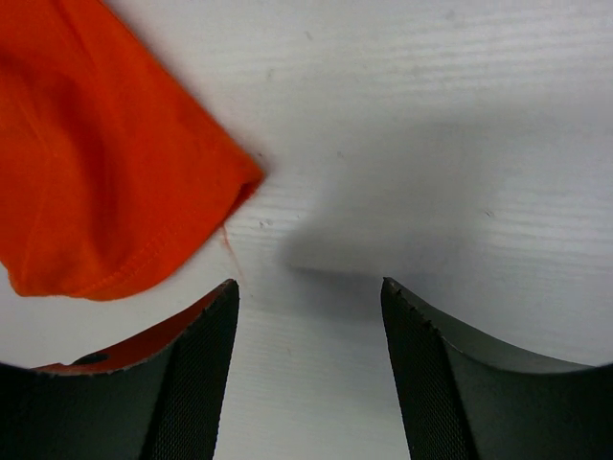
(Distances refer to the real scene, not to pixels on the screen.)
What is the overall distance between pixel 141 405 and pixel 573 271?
5.63 inches

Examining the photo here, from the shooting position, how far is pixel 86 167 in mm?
176

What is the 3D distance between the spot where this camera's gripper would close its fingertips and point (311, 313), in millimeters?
29

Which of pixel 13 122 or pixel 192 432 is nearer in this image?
pixel 192 432

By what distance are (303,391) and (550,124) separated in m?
0.155

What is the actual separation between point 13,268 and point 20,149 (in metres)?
0.065

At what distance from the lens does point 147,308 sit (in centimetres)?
20.2

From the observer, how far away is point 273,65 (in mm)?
145

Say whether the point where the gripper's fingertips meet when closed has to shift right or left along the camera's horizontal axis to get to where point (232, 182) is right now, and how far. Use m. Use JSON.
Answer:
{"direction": "left", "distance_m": 0.034}

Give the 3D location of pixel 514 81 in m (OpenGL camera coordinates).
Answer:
(0.066, 0.051, -0.123)

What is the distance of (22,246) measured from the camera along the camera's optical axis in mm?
199

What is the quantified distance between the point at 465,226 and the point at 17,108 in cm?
20.8

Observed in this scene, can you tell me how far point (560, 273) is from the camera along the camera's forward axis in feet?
0.446

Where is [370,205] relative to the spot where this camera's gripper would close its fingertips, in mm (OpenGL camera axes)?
(24, 30, 0)

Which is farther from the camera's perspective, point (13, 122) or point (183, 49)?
point (13, 122)

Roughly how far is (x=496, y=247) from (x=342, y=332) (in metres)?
0.074

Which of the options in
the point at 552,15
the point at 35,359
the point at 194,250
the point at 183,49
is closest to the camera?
the point at 552,15

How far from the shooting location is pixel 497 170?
13.3 cm

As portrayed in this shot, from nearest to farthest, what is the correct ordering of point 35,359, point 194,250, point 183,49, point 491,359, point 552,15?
point 491,359, point 552,15, point 183,49, point 194,250, point 35,359

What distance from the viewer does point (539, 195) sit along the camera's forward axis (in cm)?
13.1

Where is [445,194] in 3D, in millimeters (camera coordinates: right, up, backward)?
(49, 16, -140)

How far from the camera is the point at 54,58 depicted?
0.558ft

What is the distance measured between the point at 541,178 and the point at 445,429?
93 millimetres

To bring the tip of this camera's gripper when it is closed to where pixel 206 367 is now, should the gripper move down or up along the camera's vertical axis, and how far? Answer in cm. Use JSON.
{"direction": "down", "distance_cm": 1.9}

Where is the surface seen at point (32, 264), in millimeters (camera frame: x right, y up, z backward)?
(-146, -14, -193)

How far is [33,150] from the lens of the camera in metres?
0.183
